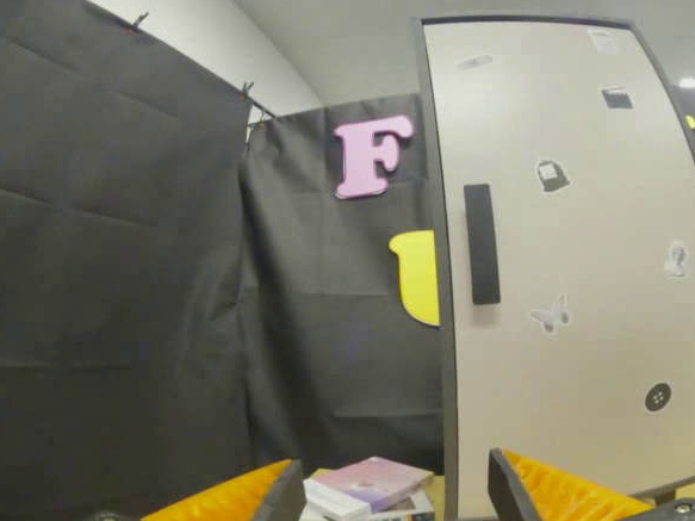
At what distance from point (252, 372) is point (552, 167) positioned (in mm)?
1049

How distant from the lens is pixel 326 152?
53.49 inches

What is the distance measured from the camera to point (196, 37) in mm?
1562

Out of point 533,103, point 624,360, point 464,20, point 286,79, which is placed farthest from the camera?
point 286,79

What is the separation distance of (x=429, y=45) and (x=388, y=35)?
2295 mm

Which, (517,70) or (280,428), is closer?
(517,70)

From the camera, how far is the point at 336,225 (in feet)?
4.038

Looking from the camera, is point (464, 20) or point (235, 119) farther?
point (235, 119)

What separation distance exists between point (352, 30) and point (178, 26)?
52.18 inches

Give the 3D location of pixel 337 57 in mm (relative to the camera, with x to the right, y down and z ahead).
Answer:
(-119, -1791, 2584)

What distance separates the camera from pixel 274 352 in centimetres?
114.7

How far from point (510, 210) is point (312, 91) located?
302.4cm

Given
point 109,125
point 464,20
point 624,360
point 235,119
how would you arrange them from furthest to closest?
point 235,119 > point 109,125 > point 464,20 > point 624,360

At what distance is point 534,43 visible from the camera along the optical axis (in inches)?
18.11

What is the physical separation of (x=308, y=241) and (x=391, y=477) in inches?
32.97

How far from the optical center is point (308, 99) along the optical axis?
2.788 m

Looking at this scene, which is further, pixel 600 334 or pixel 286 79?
pixel 286 79

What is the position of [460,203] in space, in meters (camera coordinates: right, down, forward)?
(0.140, -0.081, 0.451)

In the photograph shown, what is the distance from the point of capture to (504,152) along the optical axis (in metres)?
0.445

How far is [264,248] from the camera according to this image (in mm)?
1230

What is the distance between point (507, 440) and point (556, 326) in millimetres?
170

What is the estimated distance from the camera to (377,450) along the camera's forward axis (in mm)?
980

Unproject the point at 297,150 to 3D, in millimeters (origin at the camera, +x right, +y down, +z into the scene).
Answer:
(-198, -472, 1388)
